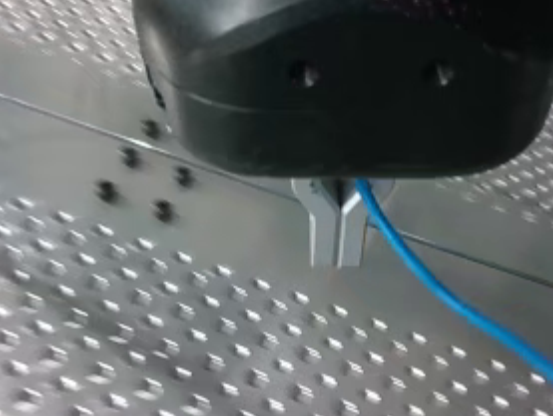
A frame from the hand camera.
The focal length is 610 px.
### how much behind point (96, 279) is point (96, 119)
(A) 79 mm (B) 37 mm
(A) 79 mm

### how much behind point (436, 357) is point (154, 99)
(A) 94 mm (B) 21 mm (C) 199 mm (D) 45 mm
(A) 94 mm

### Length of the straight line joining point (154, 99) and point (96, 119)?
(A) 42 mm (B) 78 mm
(A) 42 mm

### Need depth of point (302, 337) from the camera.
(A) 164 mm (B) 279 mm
(B) 279 mm

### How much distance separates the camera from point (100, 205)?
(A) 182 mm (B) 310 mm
(B) 310 mm

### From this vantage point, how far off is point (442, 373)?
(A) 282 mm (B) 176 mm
(A) 282 mm

